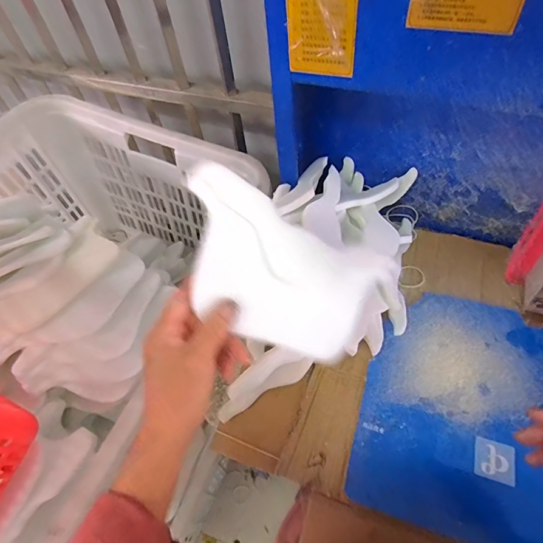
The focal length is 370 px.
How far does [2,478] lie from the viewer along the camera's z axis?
1.319 feet

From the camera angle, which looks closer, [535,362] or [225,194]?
[225,194]

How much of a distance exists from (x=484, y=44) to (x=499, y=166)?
0.801 feet

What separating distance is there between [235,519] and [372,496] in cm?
71.1

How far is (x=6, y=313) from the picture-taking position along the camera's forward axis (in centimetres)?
51.5

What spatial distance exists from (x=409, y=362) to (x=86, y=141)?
0.80 metres

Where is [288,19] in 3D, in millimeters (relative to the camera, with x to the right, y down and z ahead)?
(19, -288, 426)

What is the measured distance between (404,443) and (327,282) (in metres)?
0.26

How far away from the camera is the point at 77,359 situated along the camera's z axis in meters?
0.49

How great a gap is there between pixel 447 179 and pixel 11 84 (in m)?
1.02

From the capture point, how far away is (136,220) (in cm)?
103.4

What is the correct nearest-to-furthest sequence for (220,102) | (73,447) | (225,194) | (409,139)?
(225,194), (73,447), (409,139), (220,102)

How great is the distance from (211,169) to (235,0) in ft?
1.68

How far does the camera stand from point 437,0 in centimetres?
35.9

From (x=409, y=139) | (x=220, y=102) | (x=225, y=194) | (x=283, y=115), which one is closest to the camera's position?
(x=225, y=194)

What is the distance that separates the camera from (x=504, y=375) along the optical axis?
1.708ft

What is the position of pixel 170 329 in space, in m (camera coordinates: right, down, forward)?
(-0.089, 0.051, 0.332)

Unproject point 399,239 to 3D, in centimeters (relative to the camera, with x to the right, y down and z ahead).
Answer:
(19.9, -5.0, 57.5)

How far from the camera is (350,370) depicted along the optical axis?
55.1 cm

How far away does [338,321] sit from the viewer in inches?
15.94

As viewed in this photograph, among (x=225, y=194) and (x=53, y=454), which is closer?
(x=225, y=194)

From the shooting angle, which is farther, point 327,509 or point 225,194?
point 327,509

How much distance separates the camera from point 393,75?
0.43 m
